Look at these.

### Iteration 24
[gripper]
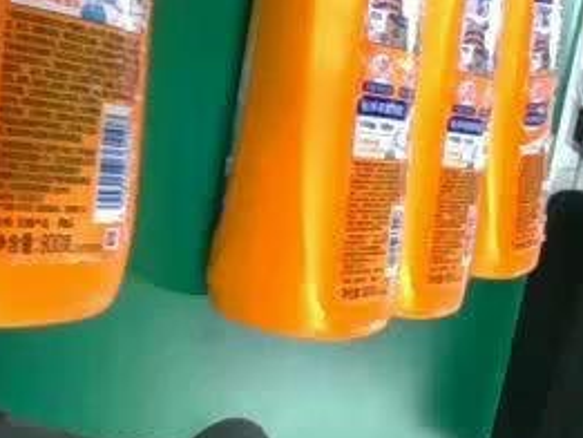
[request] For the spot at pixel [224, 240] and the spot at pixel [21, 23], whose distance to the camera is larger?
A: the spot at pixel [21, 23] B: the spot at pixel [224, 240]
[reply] B
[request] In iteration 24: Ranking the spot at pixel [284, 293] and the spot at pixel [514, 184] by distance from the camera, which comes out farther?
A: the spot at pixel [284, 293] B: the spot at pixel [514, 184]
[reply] B

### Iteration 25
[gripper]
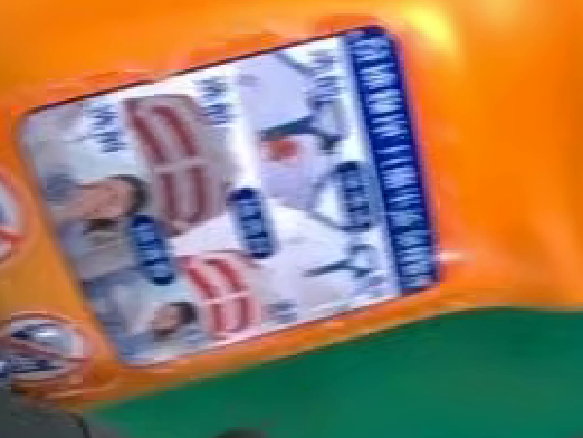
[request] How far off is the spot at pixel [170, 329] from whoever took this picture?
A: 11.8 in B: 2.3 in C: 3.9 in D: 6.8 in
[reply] D
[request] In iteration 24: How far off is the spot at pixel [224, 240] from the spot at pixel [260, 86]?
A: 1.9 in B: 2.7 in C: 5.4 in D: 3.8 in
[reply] B
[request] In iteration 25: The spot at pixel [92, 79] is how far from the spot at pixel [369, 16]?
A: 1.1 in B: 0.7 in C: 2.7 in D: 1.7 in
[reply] D
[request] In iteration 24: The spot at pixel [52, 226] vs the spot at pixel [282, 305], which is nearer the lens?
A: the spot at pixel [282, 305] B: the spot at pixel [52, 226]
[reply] B
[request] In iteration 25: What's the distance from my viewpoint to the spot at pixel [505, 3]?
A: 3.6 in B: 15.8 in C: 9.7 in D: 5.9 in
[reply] D
